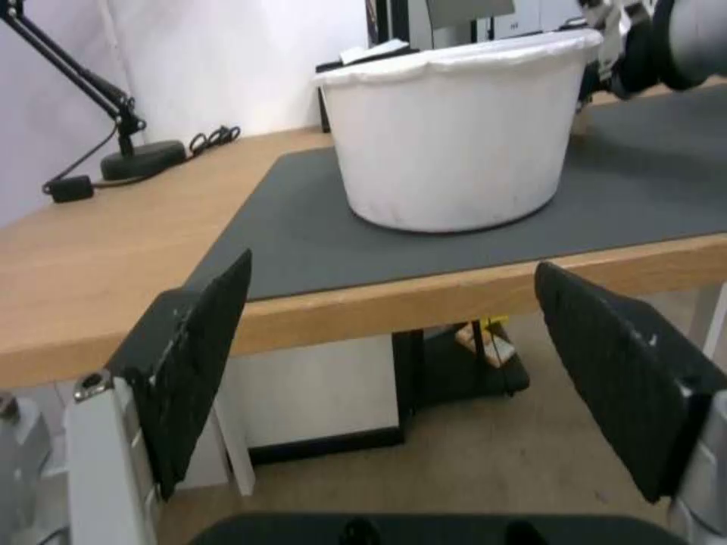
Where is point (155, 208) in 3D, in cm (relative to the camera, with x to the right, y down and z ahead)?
(-27.0, -6.6, 47.7)

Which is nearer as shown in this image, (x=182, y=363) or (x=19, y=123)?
(x=182, y=363)

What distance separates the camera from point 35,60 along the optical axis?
757 millimetres

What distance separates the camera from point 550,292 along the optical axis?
4.65 inches

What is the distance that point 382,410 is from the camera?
3.748 feet

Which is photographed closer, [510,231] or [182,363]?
[182,363]

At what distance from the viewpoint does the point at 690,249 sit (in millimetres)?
237

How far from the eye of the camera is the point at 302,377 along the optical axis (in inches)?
43.14

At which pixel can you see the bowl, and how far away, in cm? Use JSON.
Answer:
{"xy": [455, 138], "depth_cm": 25.0}

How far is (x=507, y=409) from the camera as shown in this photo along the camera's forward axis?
4.069 ft

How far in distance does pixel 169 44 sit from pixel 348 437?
0.93 meters

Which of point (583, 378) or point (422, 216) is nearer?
point (583, 378)

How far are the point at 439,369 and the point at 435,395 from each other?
0.314 feet

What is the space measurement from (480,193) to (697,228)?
0.15m

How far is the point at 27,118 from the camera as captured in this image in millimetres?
788

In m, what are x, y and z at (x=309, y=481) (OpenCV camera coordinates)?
(-0.166, 0.475, 1.135)

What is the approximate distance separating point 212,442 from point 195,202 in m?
0.81

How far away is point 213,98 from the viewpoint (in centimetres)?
82.3
